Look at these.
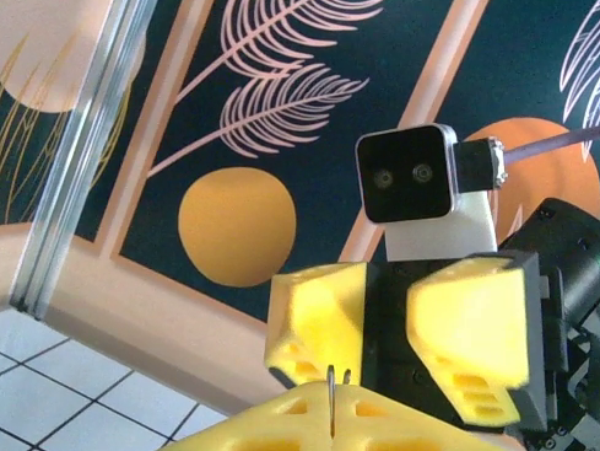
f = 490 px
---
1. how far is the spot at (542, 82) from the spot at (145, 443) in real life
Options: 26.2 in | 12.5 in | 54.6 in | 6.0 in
26.2 in
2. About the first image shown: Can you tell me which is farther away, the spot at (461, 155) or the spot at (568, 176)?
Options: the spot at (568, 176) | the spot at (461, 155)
the spot at (568, 176)
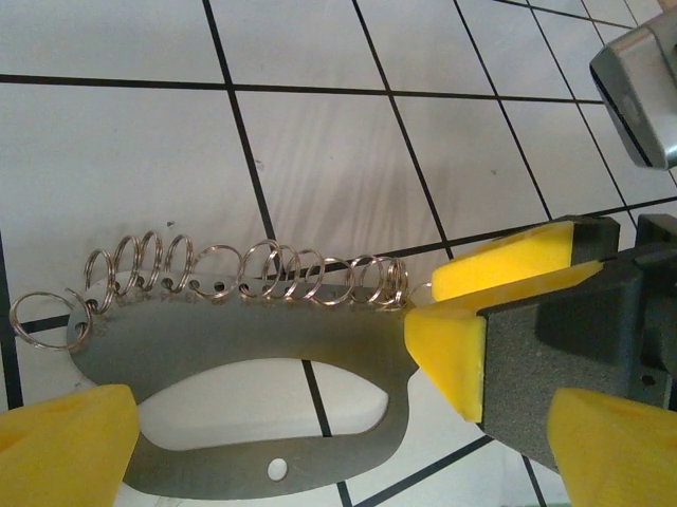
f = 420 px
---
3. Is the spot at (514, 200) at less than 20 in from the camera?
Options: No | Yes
Yes
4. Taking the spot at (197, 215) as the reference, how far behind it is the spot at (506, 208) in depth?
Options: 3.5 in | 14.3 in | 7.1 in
3.5 in
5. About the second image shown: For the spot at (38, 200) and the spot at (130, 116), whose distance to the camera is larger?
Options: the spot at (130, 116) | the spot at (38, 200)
the spot at (130, 116)
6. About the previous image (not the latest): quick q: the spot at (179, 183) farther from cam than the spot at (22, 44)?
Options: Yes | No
Yes
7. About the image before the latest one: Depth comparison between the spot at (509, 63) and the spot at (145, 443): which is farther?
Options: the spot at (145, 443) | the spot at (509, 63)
the spot at (509, 63)
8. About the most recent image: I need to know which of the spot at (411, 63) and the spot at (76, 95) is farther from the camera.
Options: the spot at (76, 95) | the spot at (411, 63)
the spot at (411, 63)
